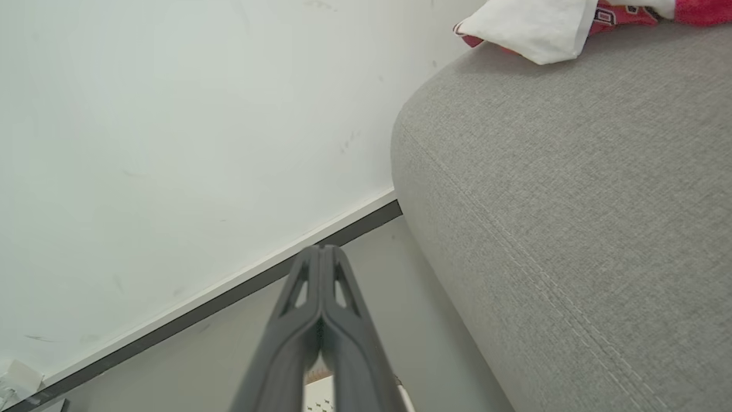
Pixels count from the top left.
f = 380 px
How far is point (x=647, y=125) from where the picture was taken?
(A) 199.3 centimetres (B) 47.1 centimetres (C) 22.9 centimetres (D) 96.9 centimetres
C
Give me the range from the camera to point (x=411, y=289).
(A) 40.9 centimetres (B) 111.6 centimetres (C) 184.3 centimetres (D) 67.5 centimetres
D
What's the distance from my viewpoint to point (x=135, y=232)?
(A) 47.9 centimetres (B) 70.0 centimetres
B
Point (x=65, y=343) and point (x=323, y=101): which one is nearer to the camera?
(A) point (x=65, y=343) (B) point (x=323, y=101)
B
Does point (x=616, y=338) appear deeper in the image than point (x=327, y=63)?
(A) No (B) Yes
A
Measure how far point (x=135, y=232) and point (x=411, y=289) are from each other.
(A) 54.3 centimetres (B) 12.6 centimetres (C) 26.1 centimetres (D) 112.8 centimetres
A
